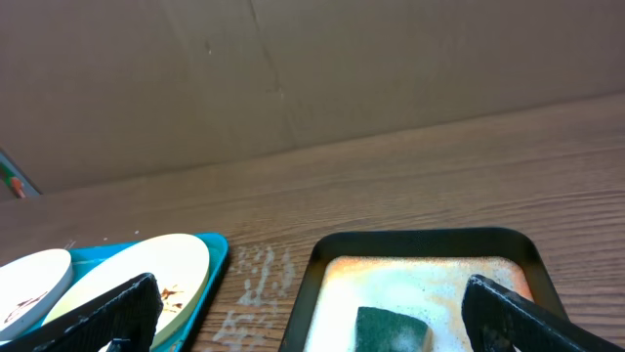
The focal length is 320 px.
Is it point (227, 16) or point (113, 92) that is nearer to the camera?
point (227, 16)

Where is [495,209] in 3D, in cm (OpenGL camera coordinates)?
(20.7, -3.9, -35.1)

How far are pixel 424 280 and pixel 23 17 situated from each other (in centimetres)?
81.9

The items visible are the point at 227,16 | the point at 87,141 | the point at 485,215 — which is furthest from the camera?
the point at 87,141

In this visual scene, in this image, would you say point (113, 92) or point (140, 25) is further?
point (113, 92)

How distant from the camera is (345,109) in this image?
0.596 meters

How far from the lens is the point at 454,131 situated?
543 mm

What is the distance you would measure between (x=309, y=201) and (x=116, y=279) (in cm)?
26.6

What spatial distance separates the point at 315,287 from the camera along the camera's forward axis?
0.970 ft

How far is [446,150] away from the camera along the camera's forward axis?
49.3 cm

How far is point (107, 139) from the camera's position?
727 millimetres

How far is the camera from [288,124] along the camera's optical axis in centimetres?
63.1

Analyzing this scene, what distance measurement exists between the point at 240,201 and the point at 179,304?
0.680 feet

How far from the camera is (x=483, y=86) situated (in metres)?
0.536

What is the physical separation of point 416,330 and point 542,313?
0.574 feet

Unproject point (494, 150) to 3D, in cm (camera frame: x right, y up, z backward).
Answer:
(26.9, 3.6, -45.7)

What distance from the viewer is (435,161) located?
0.474m
